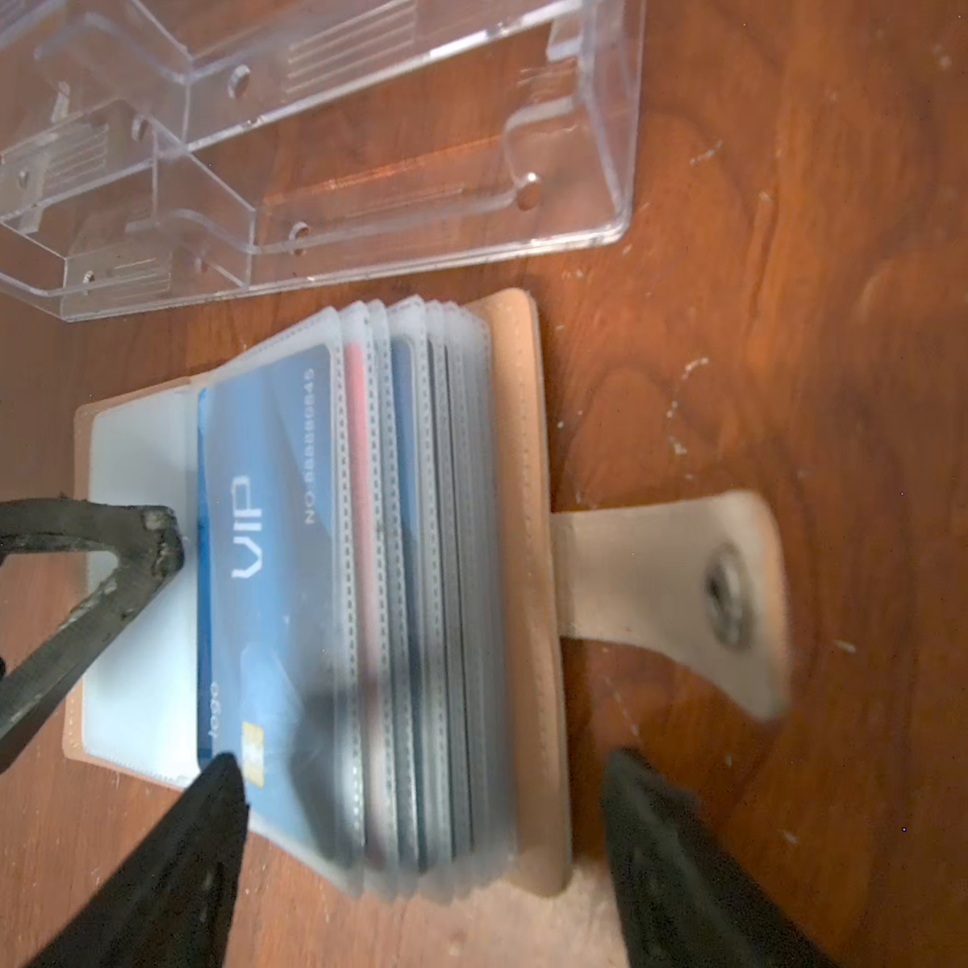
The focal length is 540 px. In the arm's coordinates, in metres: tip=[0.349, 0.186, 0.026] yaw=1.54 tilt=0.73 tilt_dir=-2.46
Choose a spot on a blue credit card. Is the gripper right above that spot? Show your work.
Blue credit card: at (264, 509)
Where the gripper would land: (431, 784)
Error right in the image ~ -0.027 m
Error up in the image ~ 0.044 m
Image right, in the arm's axes = (cos(yaw), sin(yaw)) = (cos(1.54), sin(1.54)) = (0.031, 1.000)
Image up, in the arm's axes = (-sin(yaw), cos(yaw)) = (-1.000, 0.031)
Move = error right * image right + error up * image up = -0.027 * (0.031, 1.000) + 0.044 * (-1.000, 0.031) = (-0.045, -0.026) m
Goal = tip + move = (0.349, 0.186) + (-0.045, -0.026) = (0.304, 0.160) m
Distance to move = sqrt((-0.045)**2 + (-0.026)**2) = 0.052 m
Lined up (within 0.02 m)? 0.052 >= 0.02, so no
